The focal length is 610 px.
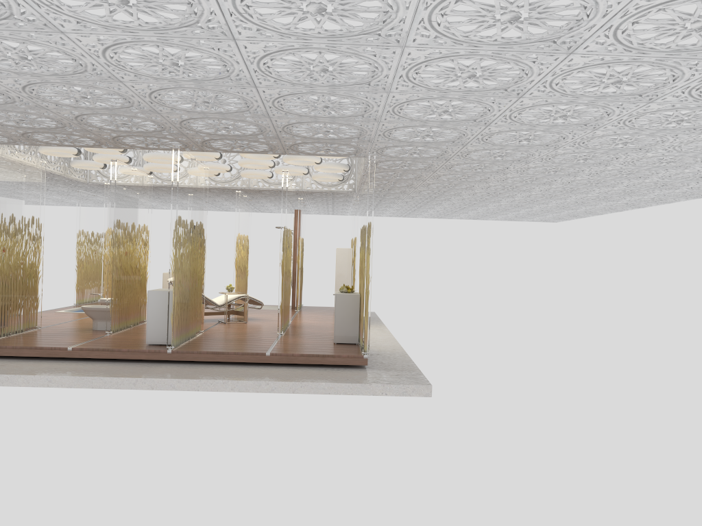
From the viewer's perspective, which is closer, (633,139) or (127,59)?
(127,59)

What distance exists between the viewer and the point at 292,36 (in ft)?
14.2

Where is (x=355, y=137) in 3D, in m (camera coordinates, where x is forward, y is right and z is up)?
(7.78, 0.06, 1.61)

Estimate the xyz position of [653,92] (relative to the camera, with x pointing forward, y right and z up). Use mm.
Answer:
(5413, 2695, 1517)

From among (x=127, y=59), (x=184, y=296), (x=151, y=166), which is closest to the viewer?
(x=127, y=59)

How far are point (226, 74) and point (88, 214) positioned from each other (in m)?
10.2

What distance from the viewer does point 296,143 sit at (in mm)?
8316

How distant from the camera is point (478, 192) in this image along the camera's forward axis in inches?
527

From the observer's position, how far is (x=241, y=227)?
13.1 m

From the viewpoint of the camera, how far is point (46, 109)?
22.2 feet

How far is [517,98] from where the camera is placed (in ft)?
18.8

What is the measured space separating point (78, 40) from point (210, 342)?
16.1ft

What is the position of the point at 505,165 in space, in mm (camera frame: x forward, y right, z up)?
(9598, 2441, 1542)

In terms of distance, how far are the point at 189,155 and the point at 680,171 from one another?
7.56 m

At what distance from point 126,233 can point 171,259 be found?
222cm

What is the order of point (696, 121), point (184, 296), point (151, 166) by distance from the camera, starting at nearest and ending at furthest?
point (696, 121)
point (184, 296)
point (151, 166)

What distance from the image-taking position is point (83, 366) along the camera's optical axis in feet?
24.1

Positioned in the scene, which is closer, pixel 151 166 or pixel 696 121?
pixel 696 121

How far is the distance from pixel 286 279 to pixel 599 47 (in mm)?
6414

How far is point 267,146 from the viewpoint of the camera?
8628 millimetres

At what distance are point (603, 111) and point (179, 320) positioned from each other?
5658 mm

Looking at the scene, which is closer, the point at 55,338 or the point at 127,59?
the point at 127,59

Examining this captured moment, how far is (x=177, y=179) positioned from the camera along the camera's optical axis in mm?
7747
